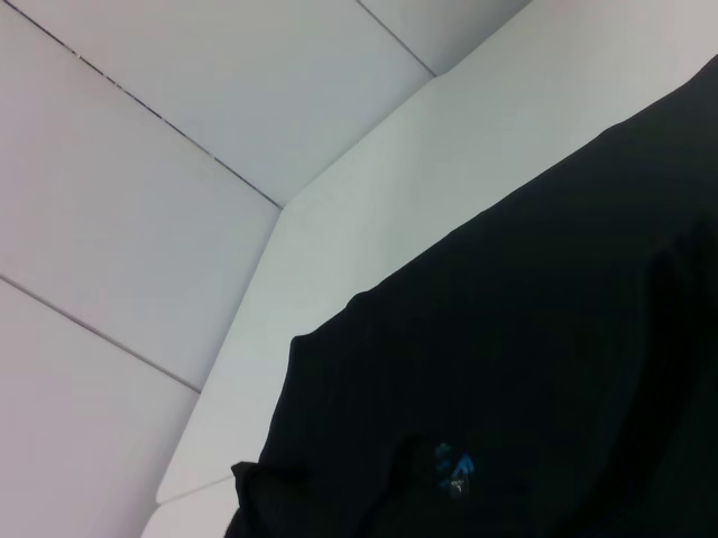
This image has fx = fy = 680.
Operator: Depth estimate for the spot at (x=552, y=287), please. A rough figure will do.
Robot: around 0.48 metres
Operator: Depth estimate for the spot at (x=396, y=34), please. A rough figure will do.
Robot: around 0.94 metres
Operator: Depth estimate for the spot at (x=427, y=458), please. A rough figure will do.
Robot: around 0.48 metres
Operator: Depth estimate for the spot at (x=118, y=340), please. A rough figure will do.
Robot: around 0.94 metres
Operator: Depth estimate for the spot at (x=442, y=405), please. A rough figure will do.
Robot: around 0.50 metres
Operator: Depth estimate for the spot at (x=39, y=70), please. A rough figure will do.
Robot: around 1.01 metres
